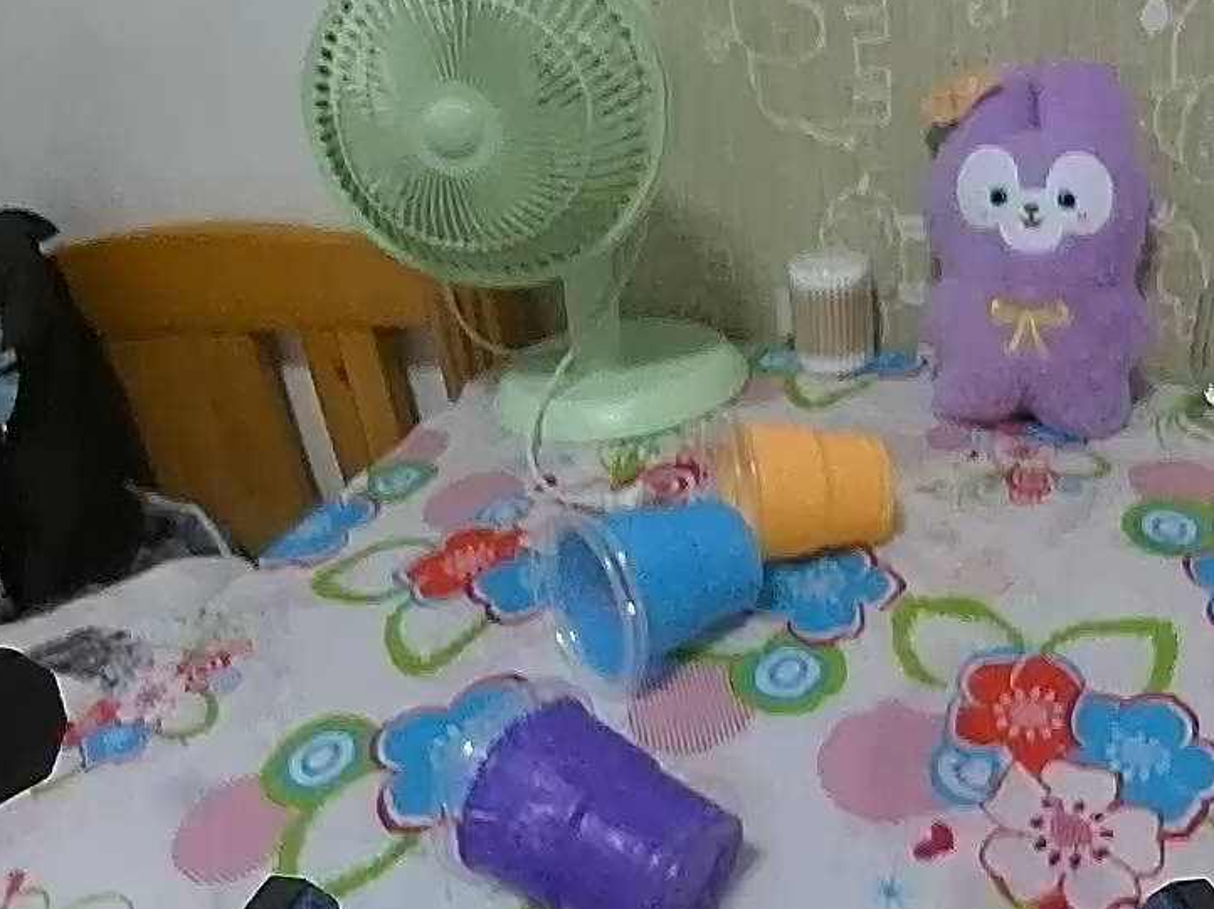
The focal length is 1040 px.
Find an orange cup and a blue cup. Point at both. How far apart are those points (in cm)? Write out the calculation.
Orange cup: pixel (812, 491), depth: about 47.2 cm
Blue cup: pixel (644, 582), depth: about 40.9 cm
Difference in the image plane: about 8.3 cm
Depth difference = 47.2 - 40.9 = 6.3 cm
Total distance = sqrt(difference in the image plane^2 + depth difference^2) = sqrt(8.3^2 + 6.3^2) = 10.4 cm
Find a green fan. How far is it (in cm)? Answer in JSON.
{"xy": [486, 81], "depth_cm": 47.9}
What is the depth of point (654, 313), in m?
0.770
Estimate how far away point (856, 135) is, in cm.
63.8
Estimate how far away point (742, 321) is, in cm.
74.8
